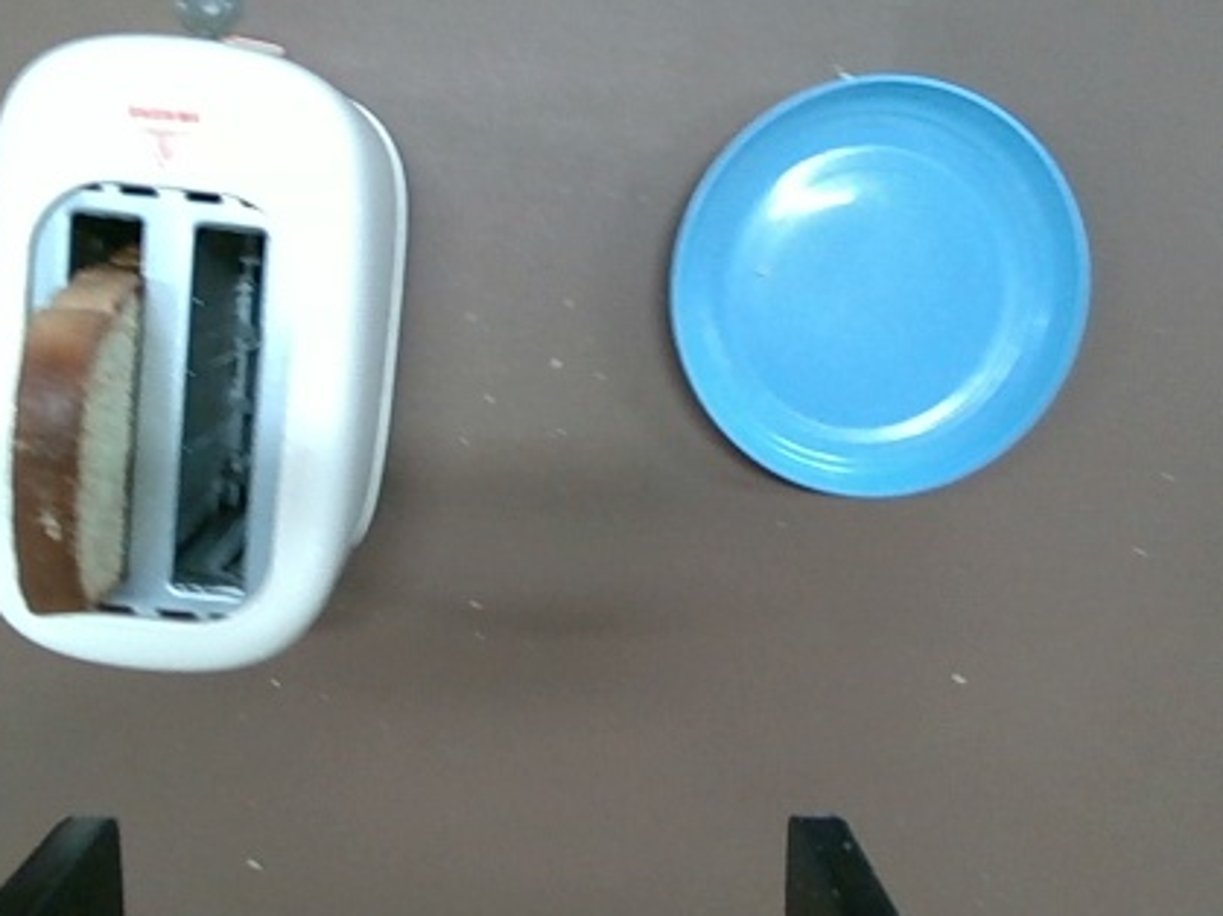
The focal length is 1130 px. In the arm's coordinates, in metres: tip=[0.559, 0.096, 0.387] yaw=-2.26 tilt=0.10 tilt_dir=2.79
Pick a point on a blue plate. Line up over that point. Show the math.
Blue plate: pixel (880, 278)
Where the gripper would land: (484, 397)
Error right in the image: about 0.194 m
Error up in the image: about 0.055 m
Image right, in the arm's axes = (cos(yaw), sin(yaw)) = (cos(-2.26), sin(-2.26)) = (-0.636, -0.772)
Image up, in the arm's axes = (-sin(yaw), cos(yaw)) = (0.772, -0.636)
Move = error right * image right + error up * image up = 0.194 * (-0.636, -0.772) + 0.055 * (0.772, -0.636) = (-0.081, -0.185) m
New position = tip + move = (0.559, 0.096) + (-0.081, -0.185) = (0.478, -0.089) m
Length of the move = sqrt((-0.081)^2 + (-0.185)^2) = 0.202 m
Lined up before the move (within 0.02 m)? 0.202 >= 0.02, so no
